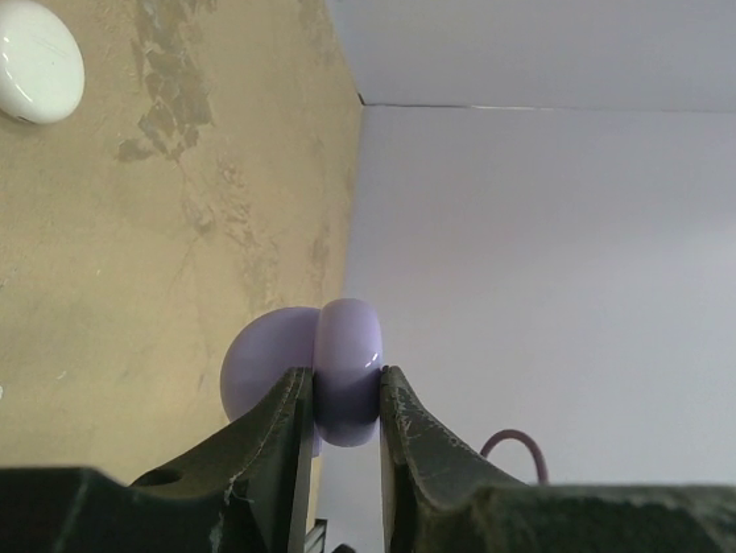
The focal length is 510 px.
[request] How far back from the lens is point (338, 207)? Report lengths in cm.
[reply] 80.0 cm
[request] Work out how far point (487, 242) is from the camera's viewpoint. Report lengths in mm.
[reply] 867 mm
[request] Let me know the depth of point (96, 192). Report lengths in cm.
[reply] 28.3 cm
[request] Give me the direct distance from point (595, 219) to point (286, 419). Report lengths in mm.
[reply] 857 mm
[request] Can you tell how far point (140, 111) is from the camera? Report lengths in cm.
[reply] 31.6 cm
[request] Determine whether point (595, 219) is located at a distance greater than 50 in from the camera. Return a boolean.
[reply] false
